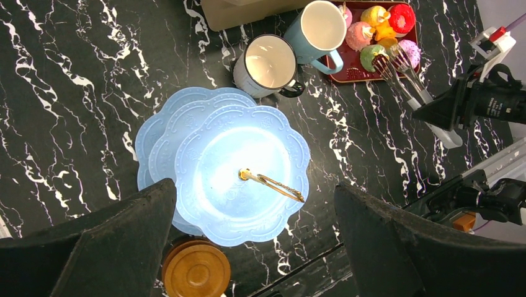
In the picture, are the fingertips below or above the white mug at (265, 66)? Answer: Below.
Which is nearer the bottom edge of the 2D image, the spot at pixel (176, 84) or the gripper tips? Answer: The gripper tips.
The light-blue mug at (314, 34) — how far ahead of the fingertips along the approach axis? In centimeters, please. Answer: ~33.9 centimeters.
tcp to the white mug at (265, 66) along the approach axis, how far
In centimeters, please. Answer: ~28.8 centimeters.
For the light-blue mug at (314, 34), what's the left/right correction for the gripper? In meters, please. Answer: Right by 0.093 meters.
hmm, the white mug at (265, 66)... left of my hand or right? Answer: Right.
